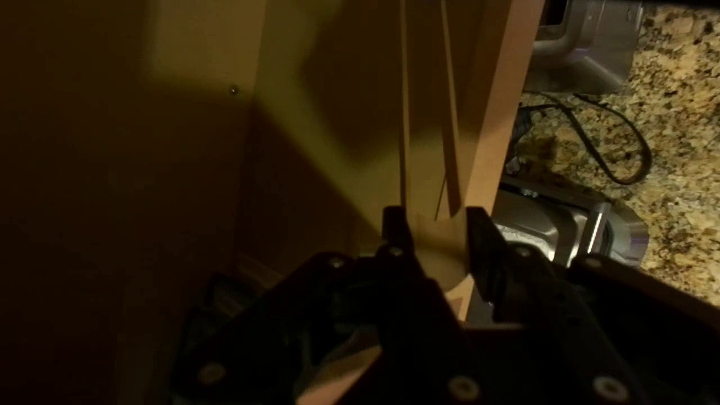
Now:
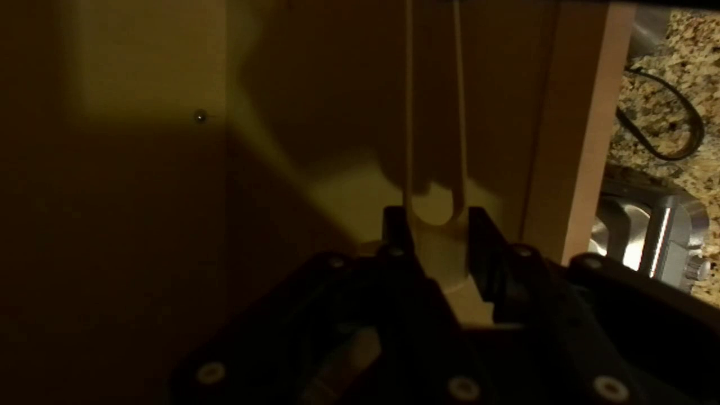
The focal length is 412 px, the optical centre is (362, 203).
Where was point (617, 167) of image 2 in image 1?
[581, 186]
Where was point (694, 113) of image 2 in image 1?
[645, 146]
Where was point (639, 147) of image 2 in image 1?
[599, 171]
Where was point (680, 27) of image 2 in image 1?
[641, 73]
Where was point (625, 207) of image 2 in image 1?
[575, 215]
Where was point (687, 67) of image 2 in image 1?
[643, 107]
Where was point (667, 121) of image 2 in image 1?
[624, 151]
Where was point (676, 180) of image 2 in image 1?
[627, 202]
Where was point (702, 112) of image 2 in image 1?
[652, 146]
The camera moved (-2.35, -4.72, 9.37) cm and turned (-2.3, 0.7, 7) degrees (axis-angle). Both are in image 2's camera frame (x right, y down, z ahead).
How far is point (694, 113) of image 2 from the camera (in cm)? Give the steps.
In image 1: (645, 146)
Lens distortion: small
With the camera's turn undone = (645, 146) rotated by (2.3, -0.7, -7) degrees = (630, 96)
Parallax in x = 630 - 694 = -64 px
Pixels from centre = 630 - 362 = 268 px
Depth = (focal length × move right - pixels from centre × move ahead) / parallax = (412 × (-2.35) - 268 × 9.37) / (-64) = (-968.2 - 2511.16) / (-64) = -3479.36 / (-64) = 54.4 cm
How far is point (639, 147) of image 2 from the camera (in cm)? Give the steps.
In image 1: (599, 171)
Lens distortion: small
With the camera's turn undone = (599, 171) rotated by (2.3, -0.7, -7) degrees = (587, 126)
Parallax in x = 587 - 639 = -52 px
Pixels from centre = 587 - 362 = 225 px
Depth = (focal length × move right - pixels from centre × move ahead) / parallax = (412 × (-2.35) - 225 × 9.37) / (-52) = (-968.2 - 2108.25) / (-52) = -3076.45 / (-52) = 59.2 cm
